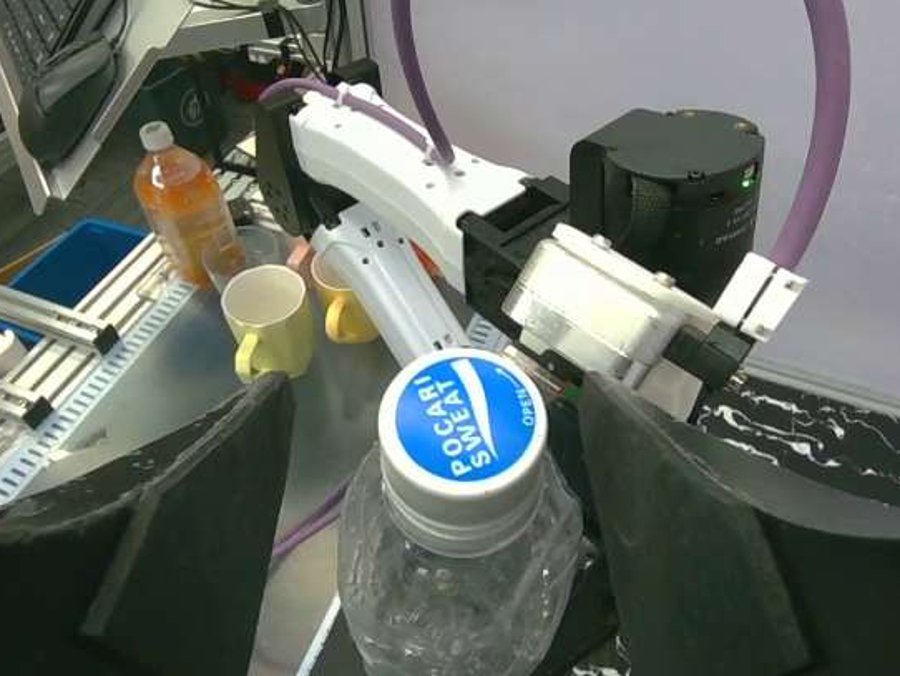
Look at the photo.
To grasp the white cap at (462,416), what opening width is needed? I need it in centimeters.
2.7 centimeters, roughly.
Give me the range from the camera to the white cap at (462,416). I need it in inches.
Estimated at 4.4 inches.
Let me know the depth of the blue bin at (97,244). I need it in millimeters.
About 1456 millimeters.
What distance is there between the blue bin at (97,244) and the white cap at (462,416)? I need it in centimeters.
Just about 155.7 centimeters.
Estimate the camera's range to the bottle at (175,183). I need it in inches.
About 28.1 inches.
